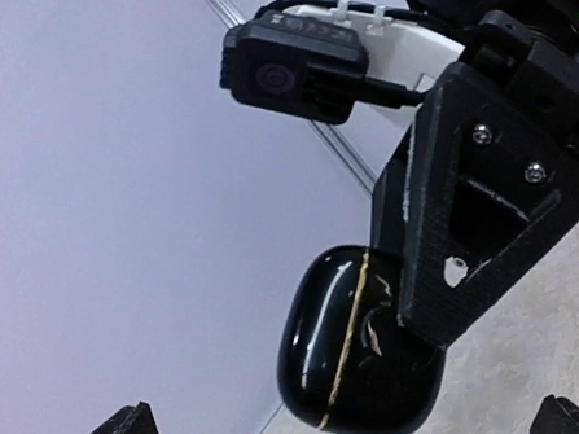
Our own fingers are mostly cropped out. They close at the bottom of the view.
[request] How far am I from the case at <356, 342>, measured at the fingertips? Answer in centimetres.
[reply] 2.8
